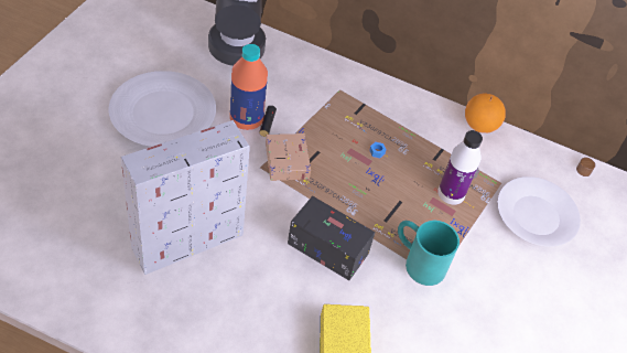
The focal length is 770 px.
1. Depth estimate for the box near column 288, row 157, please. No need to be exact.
5 feet, roughly.
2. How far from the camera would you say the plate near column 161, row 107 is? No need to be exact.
Close to 5 feet.
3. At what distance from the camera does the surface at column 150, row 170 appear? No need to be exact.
Its depth is about 4 feet.
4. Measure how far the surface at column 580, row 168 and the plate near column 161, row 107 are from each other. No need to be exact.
They're about 3 feet apart.
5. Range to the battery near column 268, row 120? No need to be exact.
Around 5 feet.
